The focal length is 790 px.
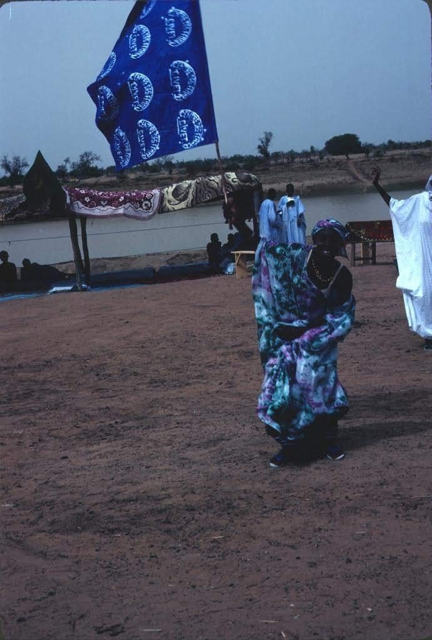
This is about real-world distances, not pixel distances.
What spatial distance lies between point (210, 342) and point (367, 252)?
7967mm

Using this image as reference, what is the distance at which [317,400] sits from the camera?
4.59m

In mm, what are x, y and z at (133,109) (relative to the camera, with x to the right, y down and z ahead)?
(-657, -1681, 6328)

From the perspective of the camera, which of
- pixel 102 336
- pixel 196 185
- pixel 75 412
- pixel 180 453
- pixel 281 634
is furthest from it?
pixel 196 185

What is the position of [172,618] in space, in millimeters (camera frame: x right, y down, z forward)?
(-172, 1173, 3123)

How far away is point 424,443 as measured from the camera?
16.0 feet

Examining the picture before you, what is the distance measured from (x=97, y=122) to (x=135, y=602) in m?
4.35

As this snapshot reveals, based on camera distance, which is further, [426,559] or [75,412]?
[75,412]

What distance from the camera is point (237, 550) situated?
3680mm

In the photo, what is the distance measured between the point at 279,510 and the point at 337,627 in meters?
1.11

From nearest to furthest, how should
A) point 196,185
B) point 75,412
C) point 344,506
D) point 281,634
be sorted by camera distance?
point 281,634 → point 344,506 → point 75,412 → point 196,185

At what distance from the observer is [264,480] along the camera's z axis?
449 centimetres

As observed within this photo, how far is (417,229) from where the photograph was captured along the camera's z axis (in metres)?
7.54

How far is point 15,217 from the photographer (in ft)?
49.2

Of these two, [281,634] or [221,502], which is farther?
[221,502]

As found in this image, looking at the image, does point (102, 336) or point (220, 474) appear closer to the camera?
point (220, 474)

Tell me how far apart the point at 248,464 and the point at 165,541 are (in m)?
1.02

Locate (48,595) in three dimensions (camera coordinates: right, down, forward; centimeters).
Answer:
(-71, 117, 338)

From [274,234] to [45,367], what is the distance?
25.1ft

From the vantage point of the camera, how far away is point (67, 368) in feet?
26.0

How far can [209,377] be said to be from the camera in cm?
710

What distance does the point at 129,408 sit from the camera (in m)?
6.27

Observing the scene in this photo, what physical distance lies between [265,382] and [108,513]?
3.87ft
